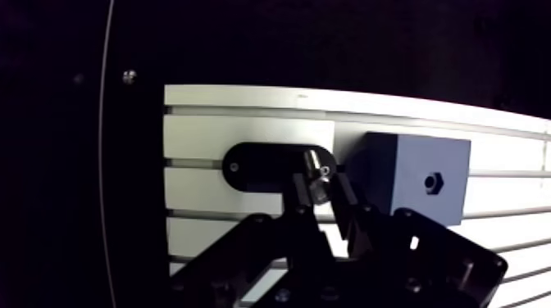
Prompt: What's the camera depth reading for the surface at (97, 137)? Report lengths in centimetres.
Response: Maybe 28.8 cm.

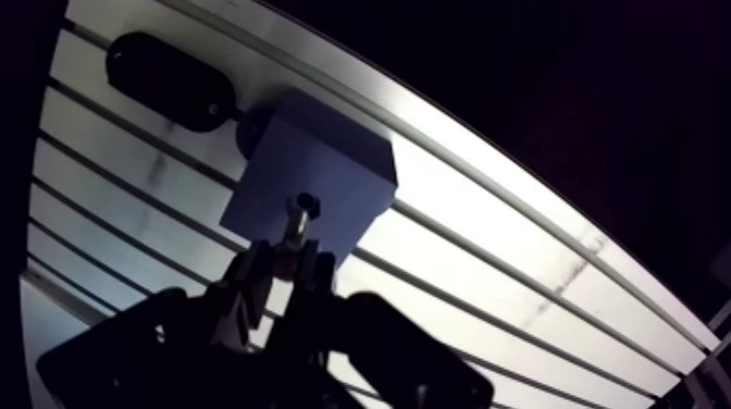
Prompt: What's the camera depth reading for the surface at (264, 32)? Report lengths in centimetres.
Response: Maybe 24.3 cm.

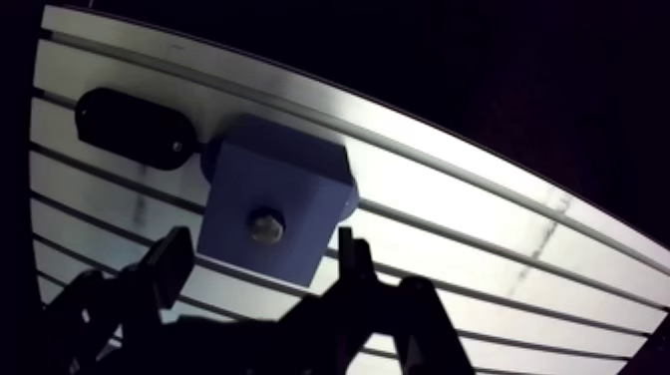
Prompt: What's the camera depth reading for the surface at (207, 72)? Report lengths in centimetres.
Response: Maybe 24.4 cm.

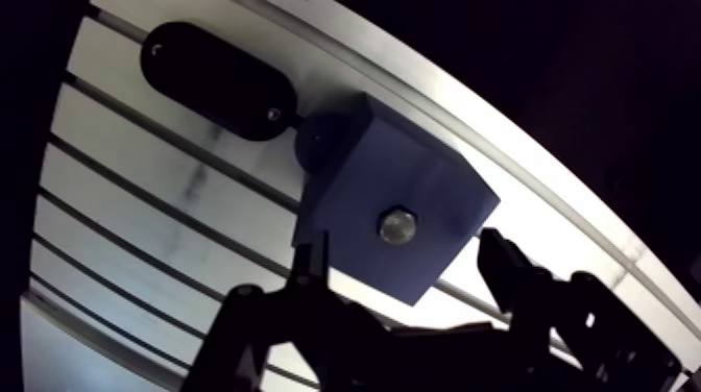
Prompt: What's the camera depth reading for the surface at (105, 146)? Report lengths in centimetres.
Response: Maybe 24.5 cm.

